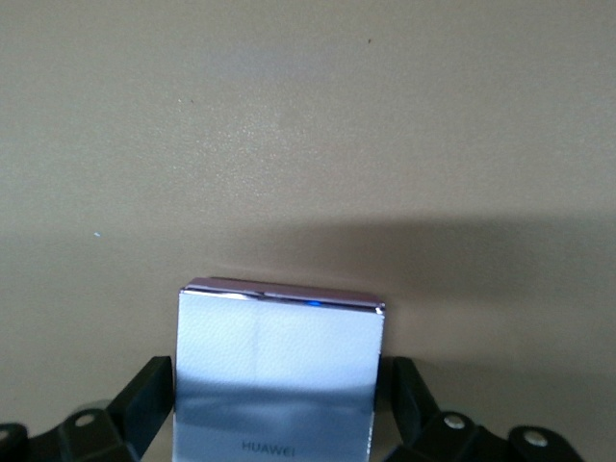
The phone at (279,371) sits 0.131 metres from the camera.
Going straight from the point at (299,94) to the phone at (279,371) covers 0.100 metres.
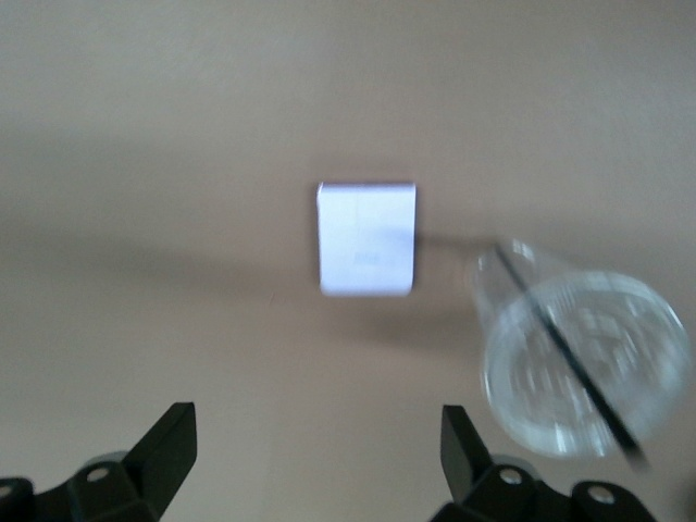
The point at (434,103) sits 0.309 metres from the camera.
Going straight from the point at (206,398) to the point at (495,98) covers 0.361 metres.
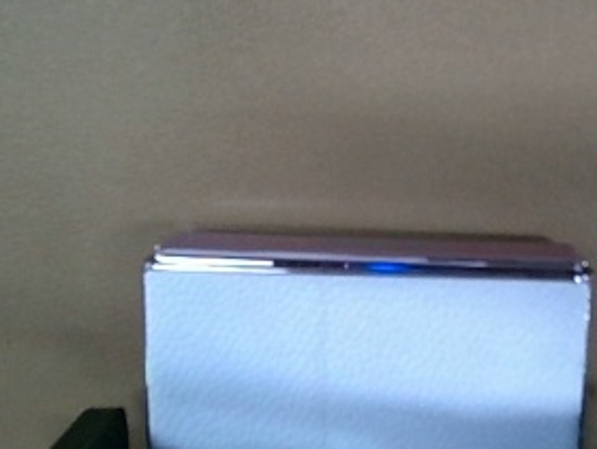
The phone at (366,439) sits 0.147 metres from the camera.
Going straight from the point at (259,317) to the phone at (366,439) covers 0.028 metres.
